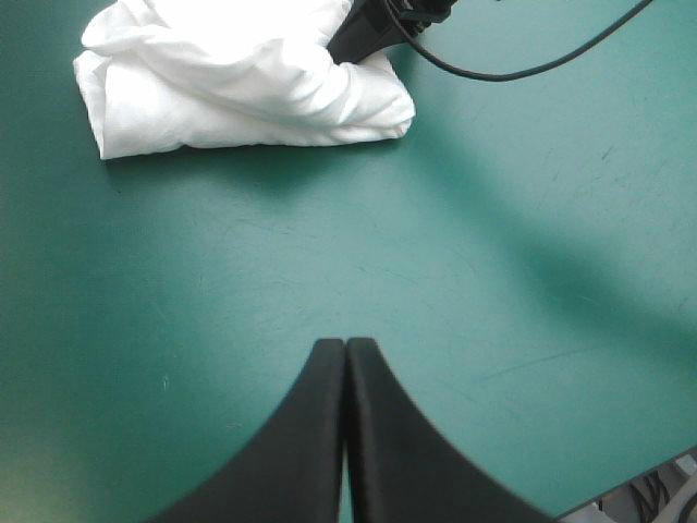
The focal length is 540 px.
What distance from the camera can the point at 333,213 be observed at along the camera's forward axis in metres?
0.396

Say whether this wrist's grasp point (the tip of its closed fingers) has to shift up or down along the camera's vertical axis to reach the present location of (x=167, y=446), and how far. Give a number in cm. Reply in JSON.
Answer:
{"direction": "down", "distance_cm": 9.6}

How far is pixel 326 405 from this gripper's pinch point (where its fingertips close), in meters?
0.033

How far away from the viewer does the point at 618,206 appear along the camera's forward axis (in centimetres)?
43.4

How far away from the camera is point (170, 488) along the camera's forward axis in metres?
0.320

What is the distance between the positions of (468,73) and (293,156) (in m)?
0.160

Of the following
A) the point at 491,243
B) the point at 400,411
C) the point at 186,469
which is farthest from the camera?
the point at 491,243

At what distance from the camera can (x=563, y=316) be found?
1.293 ft

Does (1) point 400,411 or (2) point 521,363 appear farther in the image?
(2) point 521,363

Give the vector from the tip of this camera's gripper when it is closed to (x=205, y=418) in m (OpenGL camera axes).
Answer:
(-0.088, -0.083, -0.216)

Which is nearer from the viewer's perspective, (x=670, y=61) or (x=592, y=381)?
(x=592, y=381)

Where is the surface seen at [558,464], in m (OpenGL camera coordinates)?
(0.140, -0.151, -0.356)

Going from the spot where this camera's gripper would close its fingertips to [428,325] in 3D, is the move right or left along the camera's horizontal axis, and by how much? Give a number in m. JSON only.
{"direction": "right", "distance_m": 0.057}

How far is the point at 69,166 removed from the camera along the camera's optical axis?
0.383 metres

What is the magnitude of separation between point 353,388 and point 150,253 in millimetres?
305

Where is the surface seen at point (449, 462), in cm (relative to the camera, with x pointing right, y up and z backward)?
(1.4, -3.0, -7.2)

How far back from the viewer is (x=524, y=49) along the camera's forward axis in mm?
477

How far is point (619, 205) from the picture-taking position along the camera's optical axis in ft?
1.425

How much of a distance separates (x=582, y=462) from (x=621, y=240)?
0.170 meters

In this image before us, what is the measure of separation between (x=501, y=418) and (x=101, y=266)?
28.4 cm

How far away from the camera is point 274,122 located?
389 millimetres

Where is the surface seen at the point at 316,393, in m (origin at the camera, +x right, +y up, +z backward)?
(-0.005, -0.027, -0.091)

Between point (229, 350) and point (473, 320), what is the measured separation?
0.557ft

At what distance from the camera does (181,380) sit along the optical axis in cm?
34.2

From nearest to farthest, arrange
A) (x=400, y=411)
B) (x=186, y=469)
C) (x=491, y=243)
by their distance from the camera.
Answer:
(x=400, y=411), (x=186, y=469), (x=491, y=243)

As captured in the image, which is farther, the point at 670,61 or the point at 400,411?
the point at 670,61

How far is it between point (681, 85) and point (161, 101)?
443mm
